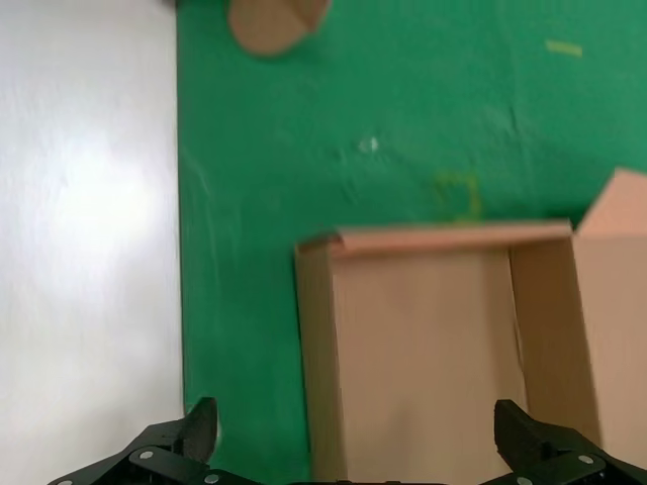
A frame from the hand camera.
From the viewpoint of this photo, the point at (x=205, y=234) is 8.5 inches away.
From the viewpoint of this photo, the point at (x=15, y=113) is 7.4 inches away.
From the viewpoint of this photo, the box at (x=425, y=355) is 10.4 inches away.
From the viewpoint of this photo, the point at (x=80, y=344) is 7.4 inches away.
